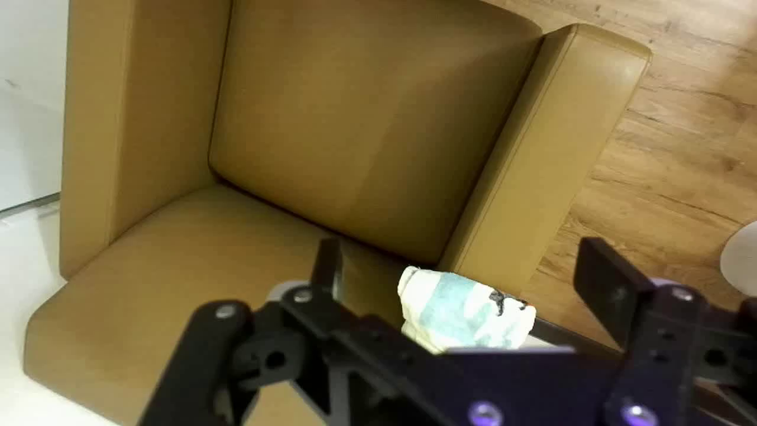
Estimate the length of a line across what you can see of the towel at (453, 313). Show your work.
Actual size: about 18.0 cm
Opposite edges: (401, 306), (532, 326)
Size in pixels = sqrt((532 - 401)^2 + (326 - 306)^2) = 133 px
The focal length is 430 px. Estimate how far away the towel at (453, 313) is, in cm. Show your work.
Distance = focal length * actual size / size in pixels = 430 * 18.0 / 133 = 58.2 cm
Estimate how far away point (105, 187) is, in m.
0.682
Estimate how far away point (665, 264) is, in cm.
122.7
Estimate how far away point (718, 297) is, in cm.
122.8
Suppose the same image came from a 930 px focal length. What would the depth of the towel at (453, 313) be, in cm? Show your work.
Distance = focal length * actual size / size in pixels = 930 * 18.0 / 133 = 125.9 cm
